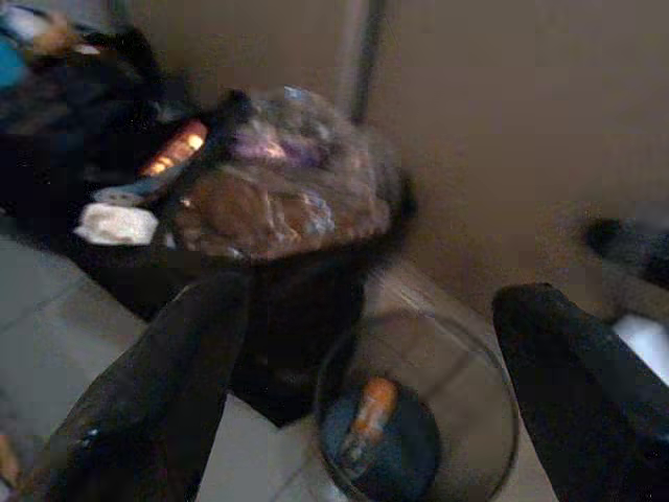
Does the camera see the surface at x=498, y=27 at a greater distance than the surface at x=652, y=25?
Yes

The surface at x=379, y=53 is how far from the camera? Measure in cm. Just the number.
57.6

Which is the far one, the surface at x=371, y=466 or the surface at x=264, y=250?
surface at x=371, y=466

